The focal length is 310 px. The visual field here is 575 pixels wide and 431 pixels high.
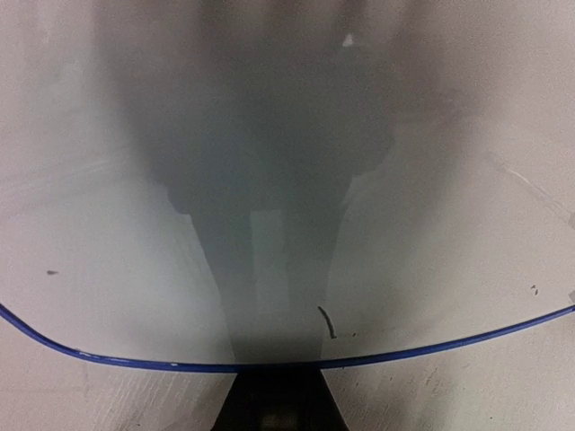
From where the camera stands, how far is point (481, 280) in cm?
9.5

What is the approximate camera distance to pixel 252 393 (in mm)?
81

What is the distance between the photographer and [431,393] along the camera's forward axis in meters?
0.092

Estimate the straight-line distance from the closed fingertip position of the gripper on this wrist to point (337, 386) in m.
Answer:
0.019

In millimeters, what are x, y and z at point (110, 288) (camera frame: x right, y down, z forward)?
(-58, 25, 93)

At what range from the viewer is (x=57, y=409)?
8.6cm

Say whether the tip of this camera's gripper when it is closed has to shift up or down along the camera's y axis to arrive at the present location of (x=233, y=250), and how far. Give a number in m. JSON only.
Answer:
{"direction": "up", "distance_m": 0.041}

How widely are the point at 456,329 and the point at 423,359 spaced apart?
1.7 centimetres

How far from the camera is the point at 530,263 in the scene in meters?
0.094

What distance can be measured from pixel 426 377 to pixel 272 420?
5.9 centimetres

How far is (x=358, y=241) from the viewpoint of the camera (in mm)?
92

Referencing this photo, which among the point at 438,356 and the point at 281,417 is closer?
the point at 281,417

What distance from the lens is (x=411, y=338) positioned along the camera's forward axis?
0.096m

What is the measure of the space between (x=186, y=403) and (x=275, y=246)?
0.065 metres

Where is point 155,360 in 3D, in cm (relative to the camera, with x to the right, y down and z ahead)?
(-4.3, 5.0, 9.4)

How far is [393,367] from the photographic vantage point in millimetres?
97

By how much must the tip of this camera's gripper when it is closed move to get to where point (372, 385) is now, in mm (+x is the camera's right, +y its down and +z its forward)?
(30, 8, 1)

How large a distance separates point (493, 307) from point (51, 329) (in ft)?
0.563

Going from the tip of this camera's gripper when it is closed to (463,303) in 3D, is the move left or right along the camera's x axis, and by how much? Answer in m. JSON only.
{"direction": "right", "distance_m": 0.064}

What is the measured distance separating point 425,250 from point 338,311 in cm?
3.4

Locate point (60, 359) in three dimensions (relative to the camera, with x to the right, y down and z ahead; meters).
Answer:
(-0.090, 0.059, 0.095)

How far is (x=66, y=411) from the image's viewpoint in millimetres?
86
